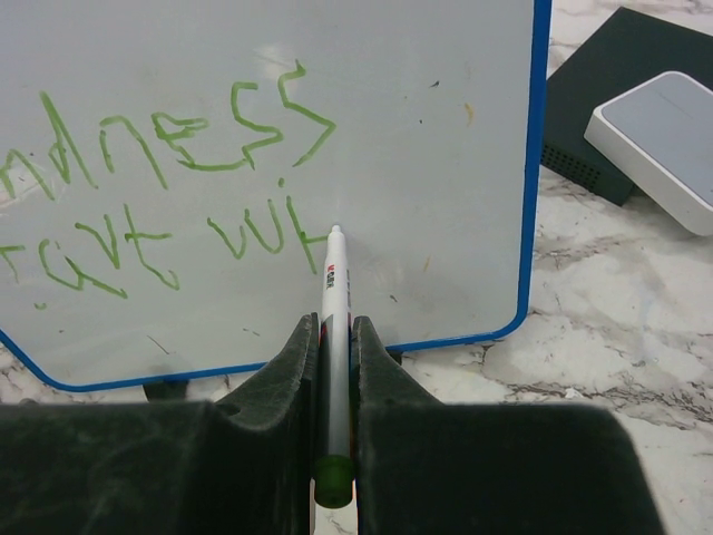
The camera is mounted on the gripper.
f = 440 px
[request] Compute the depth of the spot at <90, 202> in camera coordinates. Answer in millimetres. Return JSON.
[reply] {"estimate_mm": 198}
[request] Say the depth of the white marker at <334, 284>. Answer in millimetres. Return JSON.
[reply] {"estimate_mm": 159}
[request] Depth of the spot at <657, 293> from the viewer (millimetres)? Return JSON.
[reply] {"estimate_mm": 269}
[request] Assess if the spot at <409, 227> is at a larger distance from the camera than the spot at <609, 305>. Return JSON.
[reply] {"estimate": false}
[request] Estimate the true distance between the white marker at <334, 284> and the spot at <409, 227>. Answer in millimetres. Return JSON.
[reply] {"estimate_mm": 66}
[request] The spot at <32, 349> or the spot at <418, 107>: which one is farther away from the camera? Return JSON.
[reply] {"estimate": "spot at <32, 349>"}
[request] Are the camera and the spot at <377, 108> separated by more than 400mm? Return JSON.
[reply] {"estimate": false}
